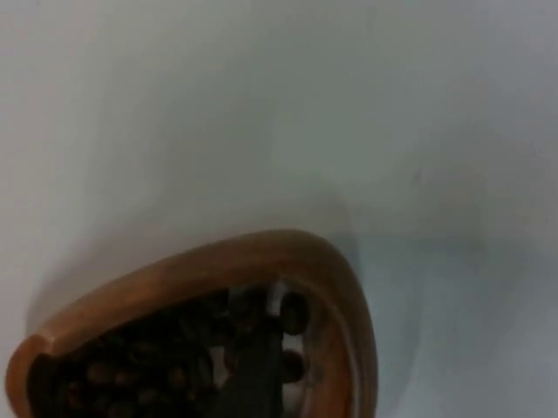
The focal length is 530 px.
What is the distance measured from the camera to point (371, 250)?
0.149 meters

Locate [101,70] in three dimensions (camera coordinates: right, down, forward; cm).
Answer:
(-4.6, -4.0, 14.0)

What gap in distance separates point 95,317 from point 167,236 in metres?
0.030

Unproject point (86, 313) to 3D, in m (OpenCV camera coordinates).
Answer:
(-0.047, 0.022, 0.131)

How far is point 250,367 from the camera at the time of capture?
0.099 metres

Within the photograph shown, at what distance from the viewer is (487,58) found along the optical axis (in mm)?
140

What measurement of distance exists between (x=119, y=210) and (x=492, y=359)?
0.114 meters

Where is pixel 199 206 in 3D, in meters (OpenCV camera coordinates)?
(-0.022, -0.005, 0.146)

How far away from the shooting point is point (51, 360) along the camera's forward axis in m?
0.137

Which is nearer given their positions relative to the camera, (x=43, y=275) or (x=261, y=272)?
(x=261, y=272)

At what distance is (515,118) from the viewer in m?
0.143

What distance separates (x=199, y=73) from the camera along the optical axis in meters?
0.140

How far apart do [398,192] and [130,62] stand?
7.9cm

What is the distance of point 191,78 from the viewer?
0.140 meters

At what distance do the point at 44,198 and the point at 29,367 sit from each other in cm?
4.5

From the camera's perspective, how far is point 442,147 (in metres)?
0.144

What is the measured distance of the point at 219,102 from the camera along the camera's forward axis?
14.1 cm

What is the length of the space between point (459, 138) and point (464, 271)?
0.121 ft

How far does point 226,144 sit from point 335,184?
32mm
